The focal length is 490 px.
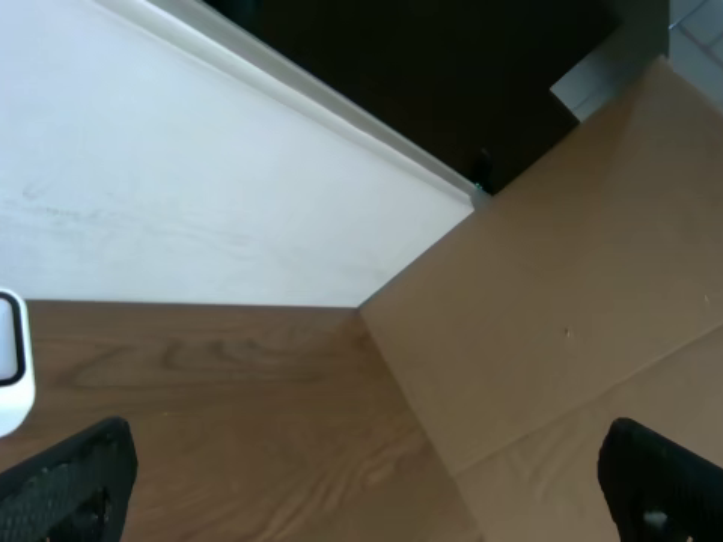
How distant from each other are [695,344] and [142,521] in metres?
0.822

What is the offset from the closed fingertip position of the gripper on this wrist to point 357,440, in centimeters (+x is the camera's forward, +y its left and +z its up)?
(75.1, 0.6, -26.0)

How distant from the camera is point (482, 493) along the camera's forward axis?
3.172 feet

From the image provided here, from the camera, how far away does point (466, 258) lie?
39.22 inches

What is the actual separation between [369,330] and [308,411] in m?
0.357

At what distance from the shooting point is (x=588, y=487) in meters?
0.860

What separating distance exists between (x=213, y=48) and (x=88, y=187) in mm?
181

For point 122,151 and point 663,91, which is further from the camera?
point 663,91

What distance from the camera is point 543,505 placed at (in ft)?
2.960

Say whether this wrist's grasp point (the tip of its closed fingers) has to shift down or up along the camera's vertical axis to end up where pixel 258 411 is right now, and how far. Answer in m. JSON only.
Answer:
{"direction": "down", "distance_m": 0.171}

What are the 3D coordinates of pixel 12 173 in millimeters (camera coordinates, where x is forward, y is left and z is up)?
(414, 297, 83)

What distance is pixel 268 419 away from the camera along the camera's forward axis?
0.720 meters

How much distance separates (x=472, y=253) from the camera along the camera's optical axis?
3.248 ft

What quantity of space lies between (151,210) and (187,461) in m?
0.296

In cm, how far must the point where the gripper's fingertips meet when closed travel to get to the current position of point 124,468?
4.7

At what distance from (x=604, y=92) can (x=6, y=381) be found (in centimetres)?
101.4

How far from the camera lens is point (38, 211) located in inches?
18.15

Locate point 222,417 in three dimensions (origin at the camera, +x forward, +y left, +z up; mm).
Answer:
(657, 187, -197)

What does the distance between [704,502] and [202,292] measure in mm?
731

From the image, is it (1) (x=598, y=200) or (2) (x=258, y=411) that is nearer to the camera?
(2) (x=258, y=411)

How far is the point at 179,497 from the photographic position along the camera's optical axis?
544 mm

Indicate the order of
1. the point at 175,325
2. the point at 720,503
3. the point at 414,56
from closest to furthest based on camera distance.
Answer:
1. the point at 720,503
2. the point at 414,56
3. the point at 175,325

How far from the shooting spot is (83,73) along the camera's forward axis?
37.3 centimetres

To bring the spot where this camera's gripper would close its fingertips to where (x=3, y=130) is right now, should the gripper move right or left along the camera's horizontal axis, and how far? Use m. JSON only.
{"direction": "left", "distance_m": 0.278}

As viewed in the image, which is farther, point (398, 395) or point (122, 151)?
point (398, 395)

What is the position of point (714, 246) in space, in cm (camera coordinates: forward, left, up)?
(76.5, -55.9, 3.9)

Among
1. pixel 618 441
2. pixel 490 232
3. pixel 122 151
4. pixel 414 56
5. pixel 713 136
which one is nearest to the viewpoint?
pixel 618 441
